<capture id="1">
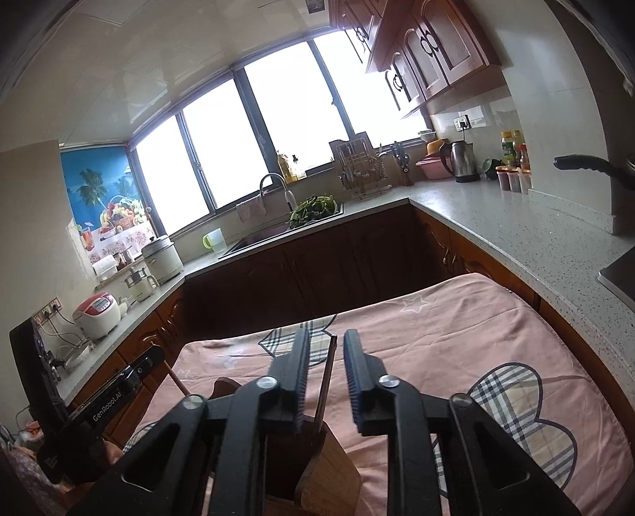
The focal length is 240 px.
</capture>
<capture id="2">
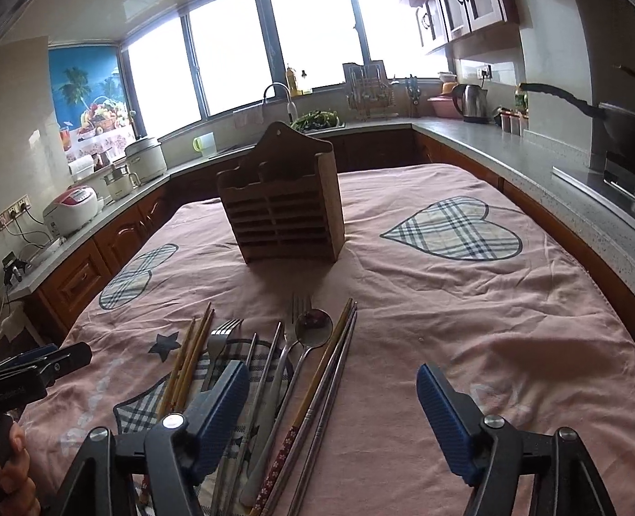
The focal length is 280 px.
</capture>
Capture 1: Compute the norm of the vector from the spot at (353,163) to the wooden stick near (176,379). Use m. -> 1.50 m
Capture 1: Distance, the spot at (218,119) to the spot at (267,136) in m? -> 0.52 m
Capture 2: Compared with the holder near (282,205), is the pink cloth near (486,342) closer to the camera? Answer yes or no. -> yes
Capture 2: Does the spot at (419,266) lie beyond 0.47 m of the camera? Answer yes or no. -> no
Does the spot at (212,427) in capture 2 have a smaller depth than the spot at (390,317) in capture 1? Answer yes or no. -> yes
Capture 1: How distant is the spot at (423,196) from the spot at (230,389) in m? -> 1.13 m
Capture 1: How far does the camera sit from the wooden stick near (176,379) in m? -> 0.21 m
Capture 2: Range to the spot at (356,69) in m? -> 1.48 m
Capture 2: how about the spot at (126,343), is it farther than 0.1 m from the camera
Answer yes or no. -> yes
